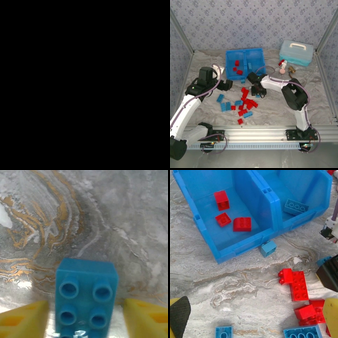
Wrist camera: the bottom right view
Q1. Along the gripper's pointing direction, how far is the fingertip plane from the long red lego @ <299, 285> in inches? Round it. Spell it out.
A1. Seven inches

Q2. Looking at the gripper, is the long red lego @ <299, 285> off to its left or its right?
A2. Right

